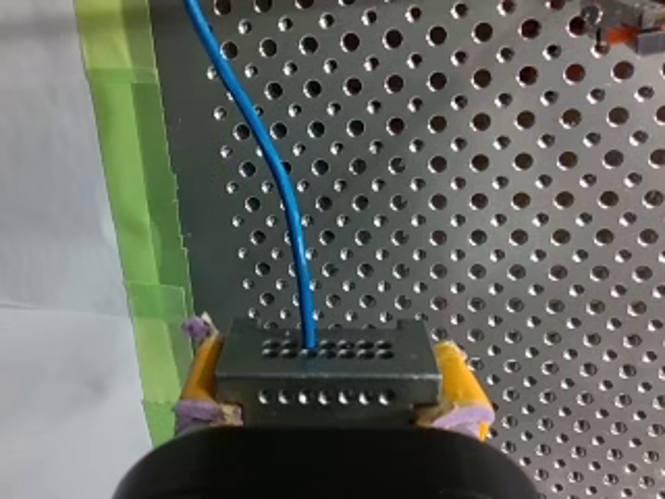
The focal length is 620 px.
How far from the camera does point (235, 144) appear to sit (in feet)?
1.078

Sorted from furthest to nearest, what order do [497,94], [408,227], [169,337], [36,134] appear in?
1. [169,337]
2. [36,134]
3. [408,227]
4. [497,94]

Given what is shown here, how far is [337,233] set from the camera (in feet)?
1.116

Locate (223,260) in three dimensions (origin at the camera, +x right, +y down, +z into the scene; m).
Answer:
(-0.063, 0.007, 0.362)

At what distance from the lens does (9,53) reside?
33.4 cm

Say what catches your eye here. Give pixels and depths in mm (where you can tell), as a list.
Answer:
- black connector [325, 352]
- perforated table [551, 258]: 323 mm
- blue cable [279, 177]

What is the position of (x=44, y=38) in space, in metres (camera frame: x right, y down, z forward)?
(-0.149, -0.109, 0.326)

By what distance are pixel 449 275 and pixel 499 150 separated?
0.237ft

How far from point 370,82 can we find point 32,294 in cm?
26.2

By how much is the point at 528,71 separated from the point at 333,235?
127mm

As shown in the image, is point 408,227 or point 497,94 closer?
point 497,94

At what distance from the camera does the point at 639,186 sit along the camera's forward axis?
0.986 ft

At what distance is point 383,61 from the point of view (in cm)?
29.7

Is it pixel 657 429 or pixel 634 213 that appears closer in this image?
pixel 634 213

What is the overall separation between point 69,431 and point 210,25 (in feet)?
1.027

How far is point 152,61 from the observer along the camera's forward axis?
0.317 metres

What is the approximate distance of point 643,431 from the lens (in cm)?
35.9

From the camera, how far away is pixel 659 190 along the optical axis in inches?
11.80
